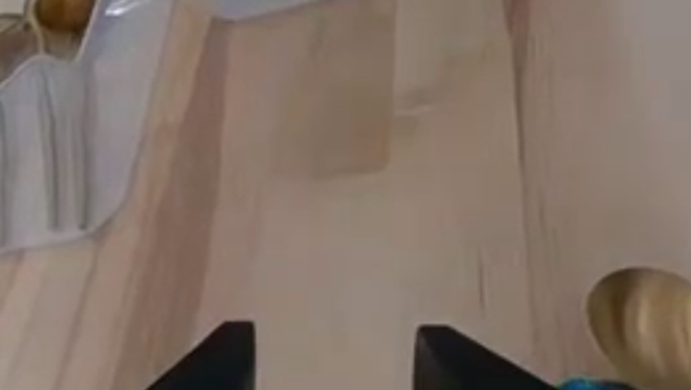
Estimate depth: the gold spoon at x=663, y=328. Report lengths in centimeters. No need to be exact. approx. 22 cm
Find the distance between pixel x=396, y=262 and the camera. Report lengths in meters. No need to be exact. approx. 0.28 m
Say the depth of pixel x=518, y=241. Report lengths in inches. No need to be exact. approx. 11 in
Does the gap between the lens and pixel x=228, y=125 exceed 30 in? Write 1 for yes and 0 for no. 0
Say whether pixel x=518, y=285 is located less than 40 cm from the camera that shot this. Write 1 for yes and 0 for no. 1
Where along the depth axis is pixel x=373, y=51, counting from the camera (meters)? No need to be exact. approx. 0.36 m
